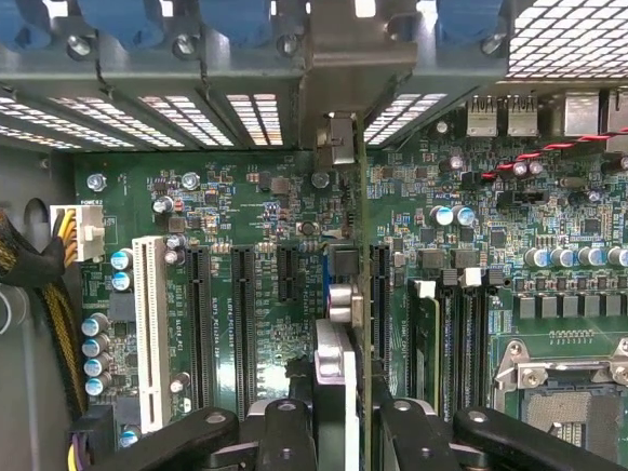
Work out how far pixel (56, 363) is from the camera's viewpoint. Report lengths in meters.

It's roughly 0.185 m from the lens.

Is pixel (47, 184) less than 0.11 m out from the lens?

no

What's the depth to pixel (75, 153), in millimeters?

It's about 188 mm away.

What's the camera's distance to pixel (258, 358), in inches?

It's 7.8 in away.

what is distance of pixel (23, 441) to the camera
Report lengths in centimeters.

Close to 16.2 cm.

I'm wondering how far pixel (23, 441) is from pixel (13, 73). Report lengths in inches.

approx 5.8 in

